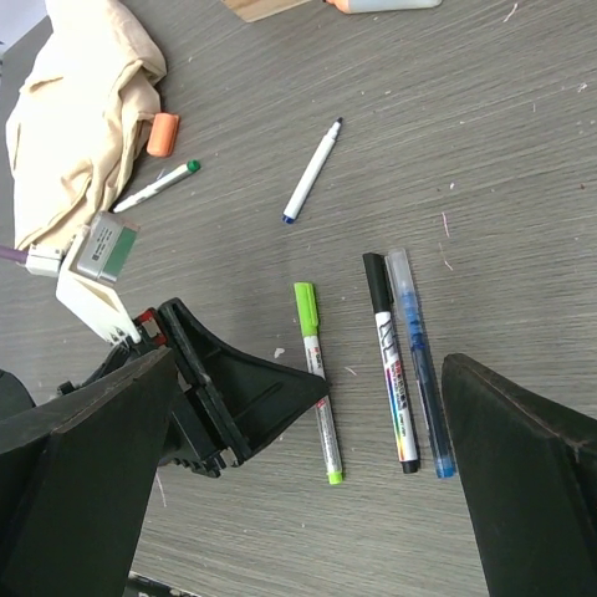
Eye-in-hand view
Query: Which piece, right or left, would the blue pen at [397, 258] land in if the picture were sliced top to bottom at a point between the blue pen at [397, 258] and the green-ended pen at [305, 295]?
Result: Right.
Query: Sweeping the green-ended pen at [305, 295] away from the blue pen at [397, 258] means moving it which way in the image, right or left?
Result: Left.
